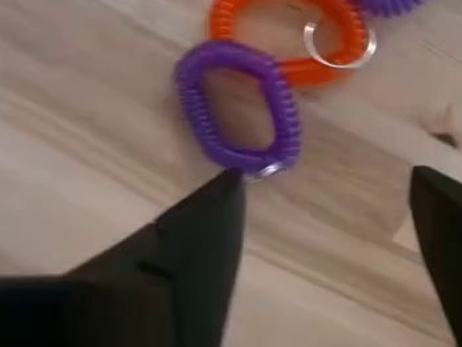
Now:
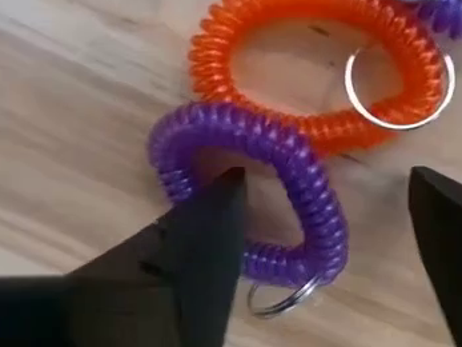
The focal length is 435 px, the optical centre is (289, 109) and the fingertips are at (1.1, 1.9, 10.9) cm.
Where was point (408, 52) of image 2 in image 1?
[346, 21]
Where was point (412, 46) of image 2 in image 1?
[348, 16]
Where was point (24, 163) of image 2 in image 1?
[82, 84]
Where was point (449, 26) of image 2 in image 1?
[371, 6]
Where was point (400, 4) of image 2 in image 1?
out of view
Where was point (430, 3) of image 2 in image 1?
out of view
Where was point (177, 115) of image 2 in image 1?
[198, 47]
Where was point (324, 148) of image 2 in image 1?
[291, 77]
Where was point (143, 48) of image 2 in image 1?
[176, 9]
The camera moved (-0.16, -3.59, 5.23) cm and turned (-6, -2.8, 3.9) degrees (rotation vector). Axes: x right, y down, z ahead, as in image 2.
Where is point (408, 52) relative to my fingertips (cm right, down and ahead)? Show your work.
Match in image 1: (346, 21)
Lens distortion: small
Without the rotation = (346, 21) rotated by (6, 2.8, -3.9) degrees = (362, -33)
Shift in y = -33 − 52 = -85 px
Pixels from centre = -33 − 109 = -142 px
Depth = (focal length × move down − pixels from centre × move ahead) ÷ shift = (435 × (-3.59) − (-142) × 5.23) ÷ (-85) = (-1561.65 − (-742.66)) ÷ (-85) = -818.99 ÷ (-85) = 9.6 cm
Right of the camera = (x − centre x) × depth ÷ focal length = (408 − 289) × 9.6 ÷ 435 = 2.6 cm
Down from the camera = (y − centre y) × depth ÷ focal length = (52 − 109) × 9.6 ÷ 435 = -1.3 cm
Offset = (right, down, depth) − fingertips = (2.6, -1.3, 9.6) − (1.1, 1.9, 10.9) = (1.5, -3.2, -1.3) cm
If I closed now, would that point be between the fingertips? no
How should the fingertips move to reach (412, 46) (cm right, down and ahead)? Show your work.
Match in image 1: (348, 16)
Lens distortion: small
Without the rotation = (348, 16) rotated by (6, 2.8, -3.9) degrees = (364, -39)
Shift in y = -39 − 46 = -85 px
Pixels from centre = -39 − 109 = -148 px
Depth = (focal length × move down − pixels from centre × move ahead) ÷ shift = (435 × (-3.59) − (-148) × 5.23) ÷ (-85) = (-1561.65 − (-774.04)) ÷ (-85) = -787.61 ÷ (-85) = 9.3 cm
Right of the camera = (x − centre x) × depth ÷ focal length = (412 − 289) × 9.3 ÷ 435 = 2.6 cm
Down from the camera = (y − centre y) × depth ÷ focal length = (46 − 109) × 9.3 ÷ 435 = -1.3 cm
Offset = (right, down, depth) − fingertips = (2.6, -1.3, 9.3) − (1.1, 1.9, 10.9) = (1.5, -3.2, -1.6) cm
If I closed now, would that point be between the fingertips? no
